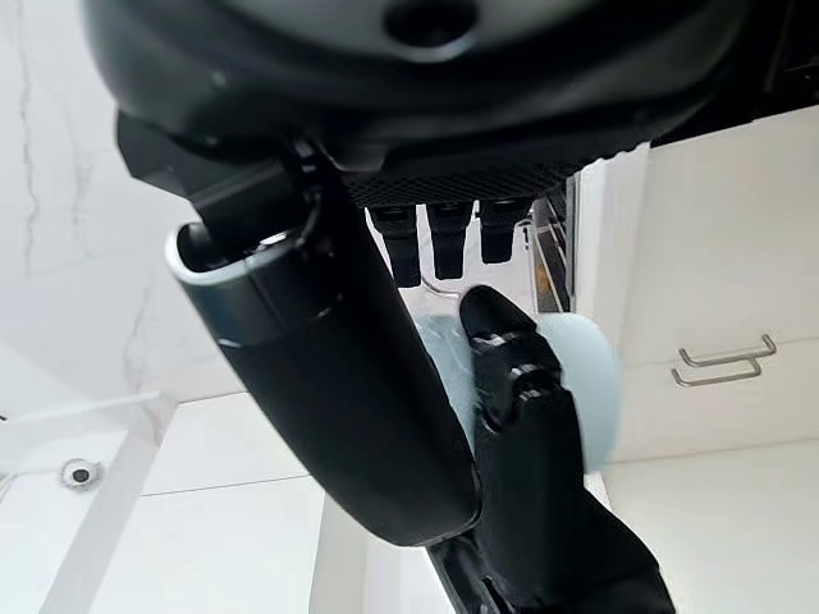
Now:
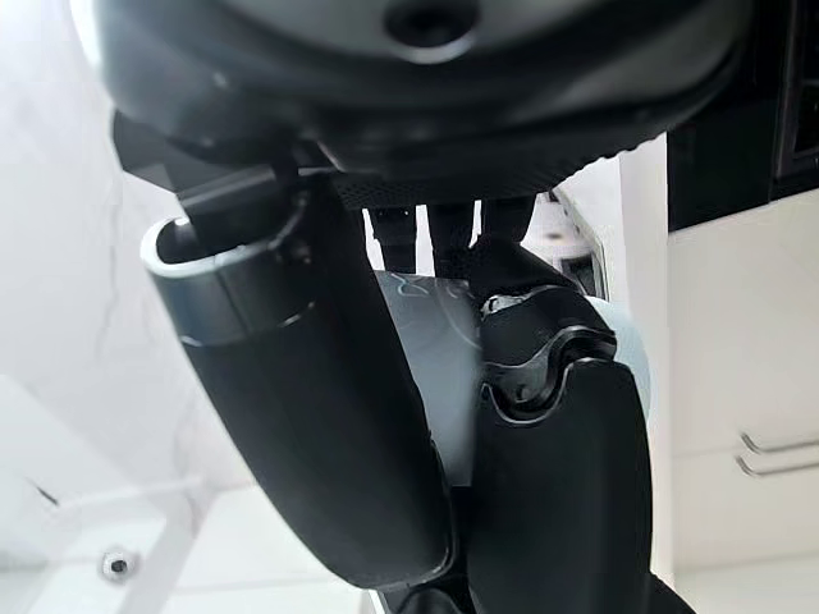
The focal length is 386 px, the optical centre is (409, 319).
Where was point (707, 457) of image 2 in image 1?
[645, 370]
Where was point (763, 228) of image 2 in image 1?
[741, 147]
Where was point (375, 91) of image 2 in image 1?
on the gripper
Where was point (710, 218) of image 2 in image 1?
[693, 132]
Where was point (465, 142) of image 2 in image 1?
on the gripper
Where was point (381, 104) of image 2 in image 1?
on the gripper
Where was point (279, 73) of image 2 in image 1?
on the gripper
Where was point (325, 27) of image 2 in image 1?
on the gripper
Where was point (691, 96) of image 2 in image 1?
on the gripper
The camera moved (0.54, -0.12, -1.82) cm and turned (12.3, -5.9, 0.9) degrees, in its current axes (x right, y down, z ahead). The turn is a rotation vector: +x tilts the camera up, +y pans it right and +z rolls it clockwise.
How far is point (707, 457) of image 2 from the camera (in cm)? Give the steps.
Same point in image 1: (645, 370)
Lens distortion: small
Corrected for the turn = (645, 370) rotated by (-12.3, 5.9, -0.9) degrees = (721, 461)
Shift in x = 721 − 707 = 14 px
Pixels from centre = 721 − 409 = 312 px
Depth = (focal length × move right − pixels from centre × move ahead) / shift = (386 × 0.54 − 312 × (-1.82)) / 14 = (208.44 − (-567.84)) / 14 = 776.28 / 14 = 55.4 cm
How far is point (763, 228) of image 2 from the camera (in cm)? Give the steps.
Same point in image 1: (741, 147)
Lens distortion: small
Corrected for the turn = (741, 147) rotated by (-12.3, 5.9, -0.9) degrees = (786, 222)
Shift in x = 786 − 763 = 23 px
Pixels from centre = 786 − 409 = 377 px
Depth = (focal length × move right − pixels from centre × move ahead) / shift = (386 × 0.54 − 377 × (-1.82)) / 23 = (208.44 − (-686.14)) / 23 = 894.58 / 23 = 38.9 cm
